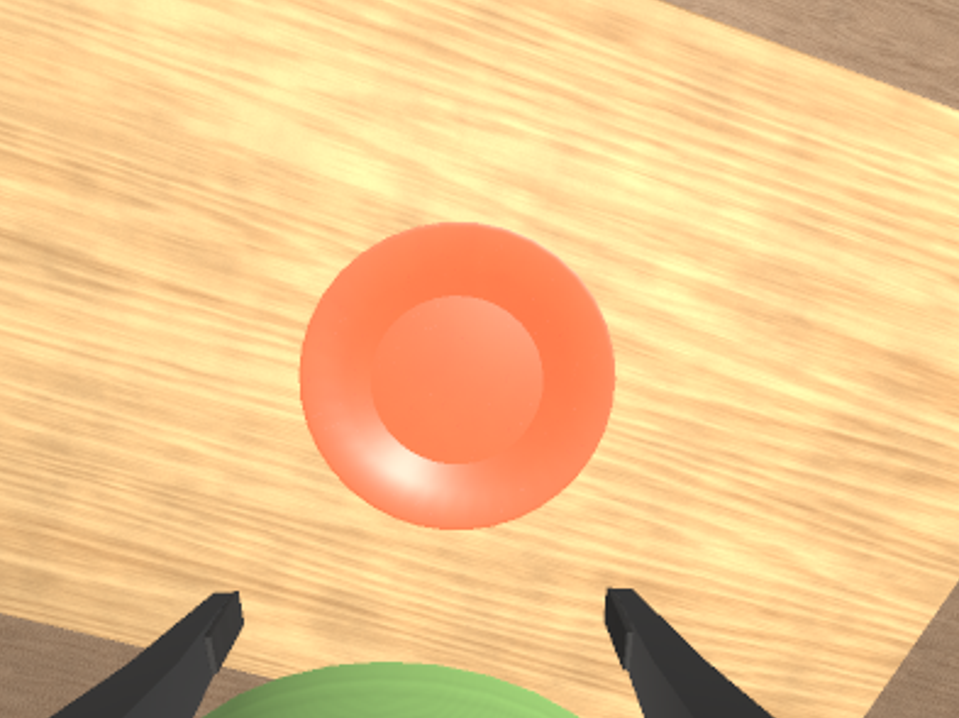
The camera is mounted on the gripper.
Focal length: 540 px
[INFO] the plate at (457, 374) axial distance ahead of gripper: 9.0 inches.
[INFO] the spot at (128, 130) relative offset (hand frame): 7.2 inches left, 6.0 inches up, 9.2 inches forward.
[INFO] axial distance tip to the spot at (591, 6): 9.2 inches.
[INFO] sideways and up-down end effector shift to the plate: 0.4 inches right, 0.3 inches up.
